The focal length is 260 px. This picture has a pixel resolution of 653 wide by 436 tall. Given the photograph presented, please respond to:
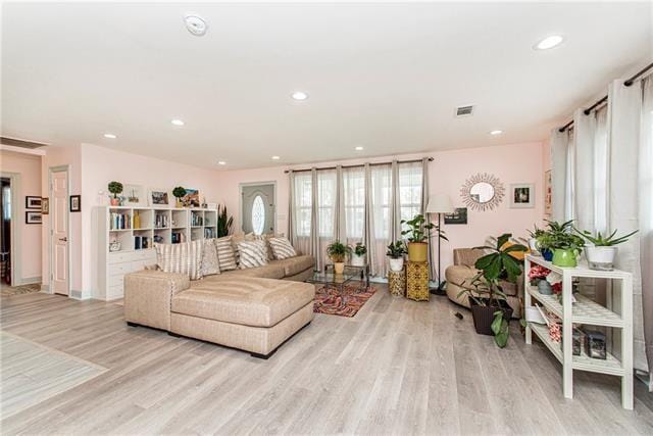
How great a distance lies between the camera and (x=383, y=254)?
4.91 metres

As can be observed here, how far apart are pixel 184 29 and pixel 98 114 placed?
2.10 metres

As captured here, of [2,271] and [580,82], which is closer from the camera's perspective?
[580,82]

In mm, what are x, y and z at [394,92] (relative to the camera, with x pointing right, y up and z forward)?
(608, 1125, 2365)

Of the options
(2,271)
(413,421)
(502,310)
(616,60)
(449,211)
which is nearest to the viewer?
(413,421)

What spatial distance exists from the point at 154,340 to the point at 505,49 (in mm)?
3837

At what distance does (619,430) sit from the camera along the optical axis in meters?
1.51

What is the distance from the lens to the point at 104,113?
9.29 feet

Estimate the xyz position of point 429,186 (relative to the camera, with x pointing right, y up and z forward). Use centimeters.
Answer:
(180, 56, 463)

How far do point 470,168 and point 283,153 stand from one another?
3191 millimetres

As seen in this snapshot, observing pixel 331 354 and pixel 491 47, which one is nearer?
pixel 491 47

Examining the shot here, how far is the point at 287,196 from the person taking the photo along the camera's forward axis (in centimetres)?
571

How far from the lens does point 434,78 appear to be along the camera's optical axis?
2119 millimetres

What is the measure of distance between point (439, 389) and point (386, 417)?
502mm

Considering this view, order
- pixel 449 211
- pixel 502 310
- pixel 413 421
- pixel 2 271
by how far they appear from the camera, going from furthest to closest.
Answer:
pixel 2 271 > pixel 449 211 > pixel 502 310 > pixel 413 421

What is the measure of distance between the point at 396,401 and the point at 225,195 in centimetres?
574

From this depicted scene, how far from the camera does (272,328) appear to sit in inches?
92.5

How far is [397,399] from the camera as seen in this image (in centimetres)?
177

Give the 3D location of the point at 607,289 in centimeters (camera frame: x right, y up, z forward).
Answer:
(228, -58, 214)

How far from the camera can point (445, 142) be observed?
4023 millimetres

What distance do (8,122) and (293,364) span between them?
4.20 metres

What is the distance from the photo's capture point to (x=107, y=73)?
79.7 inches

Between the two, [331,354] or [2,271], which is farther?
[2,271]
